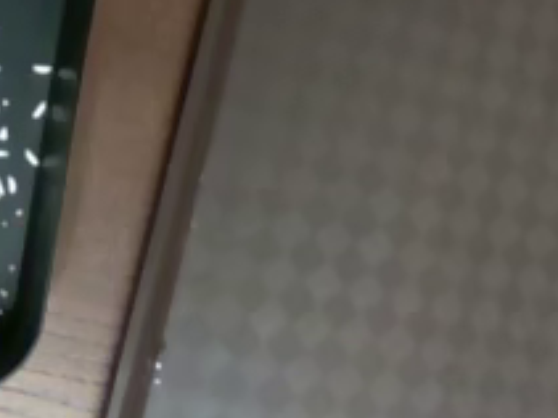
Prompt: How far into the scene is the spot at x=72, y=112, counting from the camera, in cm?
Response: 30.6 cm.

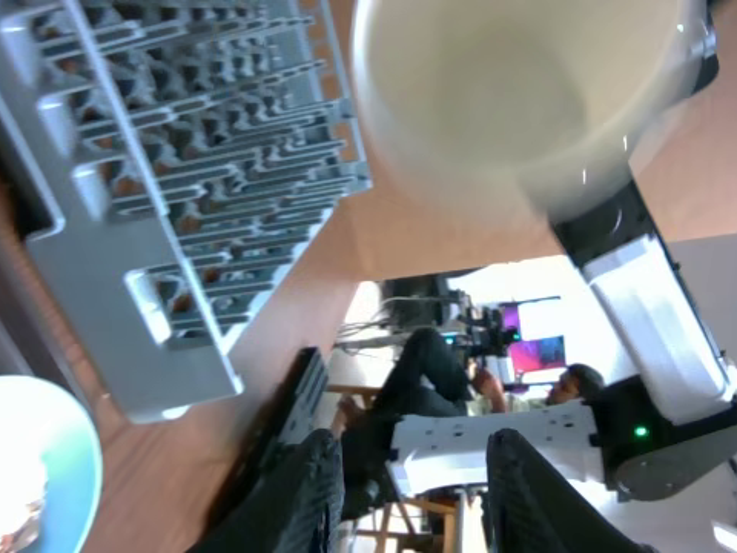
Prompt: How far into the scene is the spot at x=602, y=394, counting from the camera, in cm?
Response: 44.7 cm.

